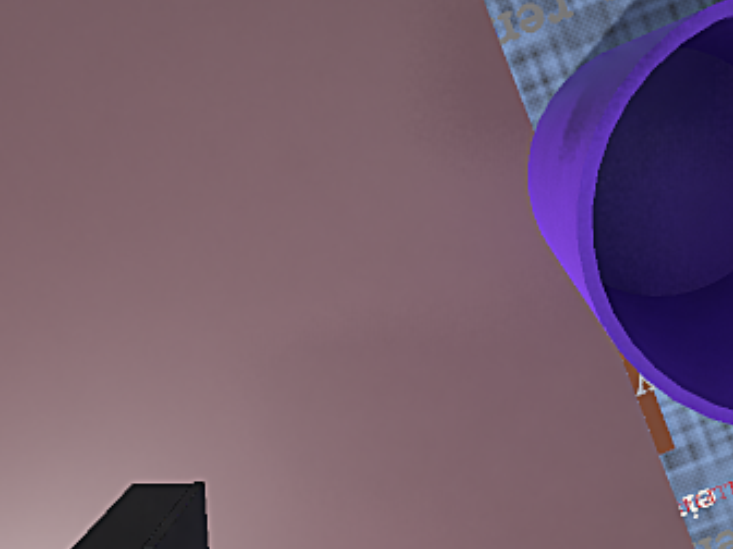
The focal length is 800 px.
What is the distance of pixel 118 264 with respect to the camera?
282mm

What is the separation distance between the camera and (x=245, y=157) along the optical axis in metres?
0.270

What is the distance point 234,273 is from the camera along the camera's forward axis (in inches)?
10.96

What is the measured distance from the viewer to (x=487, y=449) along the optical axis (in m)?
0.281

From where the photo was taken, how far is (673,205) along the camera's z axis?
0.827 ft

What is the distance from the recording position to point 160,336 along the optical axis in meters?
0.286
